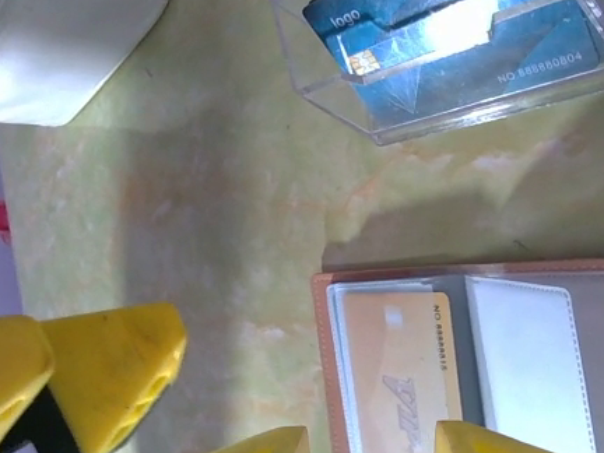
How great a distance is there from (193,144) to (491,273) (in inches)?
8.00

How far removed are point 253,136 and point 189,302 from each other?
4.77 inches

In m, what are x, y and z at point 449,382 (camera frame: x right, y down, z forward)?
(0.055, 0.058, 0.198)

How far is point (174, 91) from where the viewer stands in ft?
1.12

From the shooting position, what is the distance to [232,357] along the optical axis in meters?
0.32

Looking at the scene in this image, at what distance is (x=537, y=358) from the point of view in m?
0.17

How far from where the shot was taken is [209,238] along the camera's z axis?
12.90 inches

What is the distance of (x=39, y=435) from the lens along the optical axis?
0.20 metres

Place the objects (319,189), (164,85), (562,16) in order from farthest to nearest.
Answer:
(164,85) > (319,189) > (562,16)

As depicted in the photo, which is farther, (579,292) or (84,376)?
(84,376)

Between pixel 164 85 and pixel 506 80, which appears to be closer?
pixel 506 80

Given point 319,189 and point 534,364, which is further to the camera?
point 319,189

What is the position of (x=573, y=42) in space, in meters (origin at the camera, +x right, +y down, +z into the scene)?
(0.079, -0.054, 0.151)

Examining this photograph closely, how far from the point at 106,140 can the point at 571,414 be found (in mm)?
355

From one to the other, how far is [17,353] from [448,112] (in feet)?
0.50

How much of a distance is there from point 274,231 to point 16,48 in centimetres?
18.8

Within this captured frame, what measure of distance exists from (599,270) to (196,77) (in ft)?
0.80

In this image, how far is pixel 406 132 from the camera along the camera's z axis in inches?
8.43

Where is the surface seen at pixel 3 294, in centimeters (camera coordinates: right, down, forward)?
(-33.6, 7.7, 65.0)

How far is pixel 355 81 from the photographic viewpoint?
185 millimetres

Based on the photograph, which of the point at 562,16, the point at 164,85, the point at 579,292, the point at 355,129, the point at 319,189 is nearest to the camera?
the point at 562,16

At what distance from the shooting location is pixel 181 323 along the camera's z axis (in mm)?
195

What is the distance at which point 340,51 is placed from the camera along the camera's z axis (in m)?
0.20
